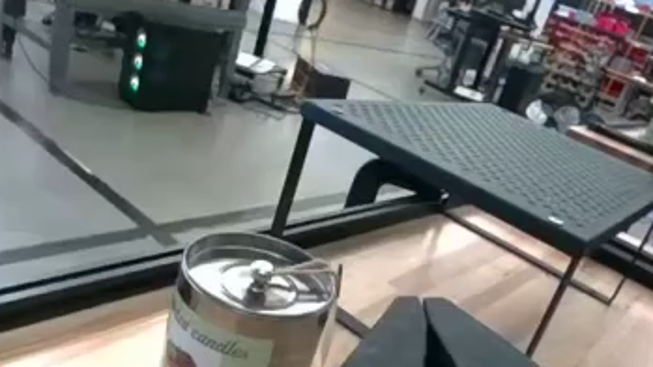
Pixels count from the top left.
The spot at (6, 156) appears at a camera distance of 244.3 cm.
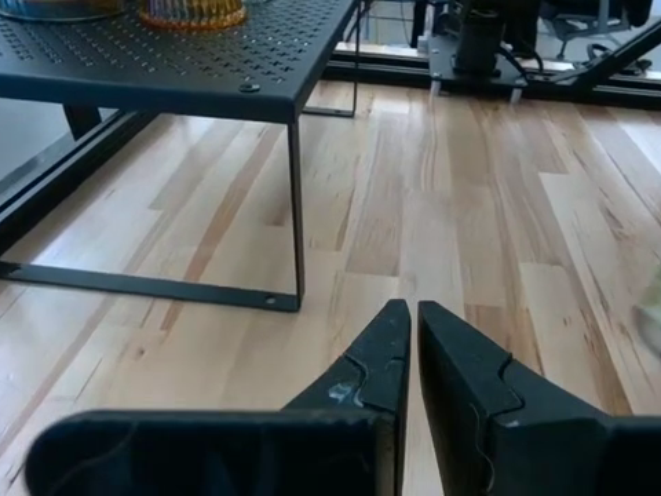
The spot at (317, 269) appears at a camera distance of 31.9 cm.
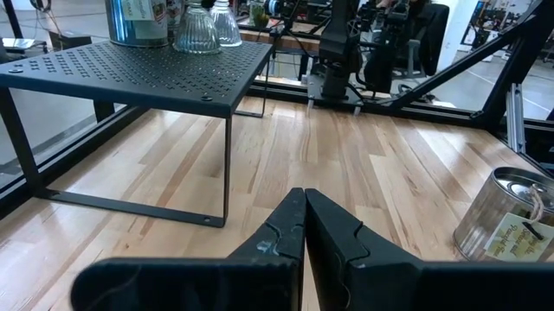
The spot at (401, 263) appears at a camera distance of 3.8 cm.
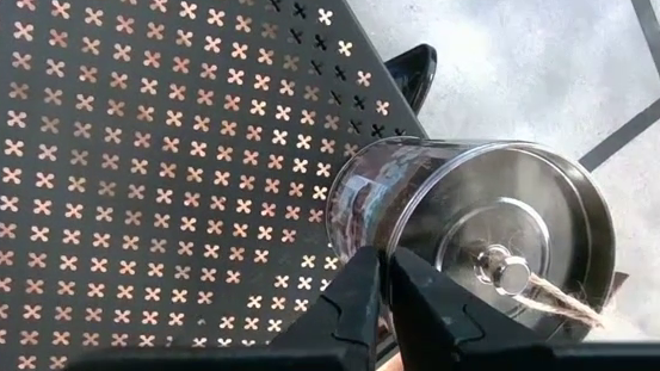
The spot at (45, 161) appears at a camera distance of 15.6 cm.
